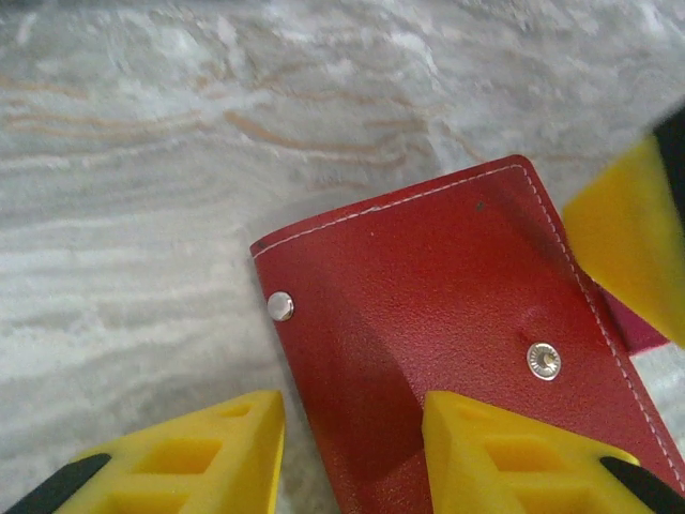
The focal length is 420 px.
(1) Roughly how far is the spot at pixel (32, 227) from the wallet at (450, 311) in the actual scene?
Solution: Roughly 9.6 centimeters.
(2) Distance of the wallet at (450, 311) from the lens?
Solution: Roughly 10.1 centimeters.
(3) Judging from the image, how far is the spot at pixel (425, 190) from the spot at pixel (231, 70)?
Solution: Roughly 6.3 centimeters.
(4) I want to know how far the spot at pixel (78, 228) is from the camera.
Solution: Roughly 9.3 centimeters.
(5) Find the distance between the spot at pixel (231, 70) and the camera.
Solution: Roughly 11.6 centimeters.
